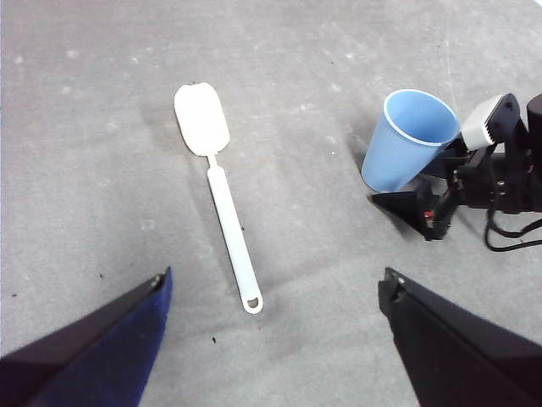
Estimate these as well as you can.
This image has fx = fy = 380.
The physical width of the cup comes out to 7.2 cm.
The object referred to as the cup is roughly 12.2 cm long.
The 3D distance between the cup at (406, 141) and the brush at (218, 191) comes to 20.3 cm.
In this image, the depth of the brush is roughly 41.8 cm.
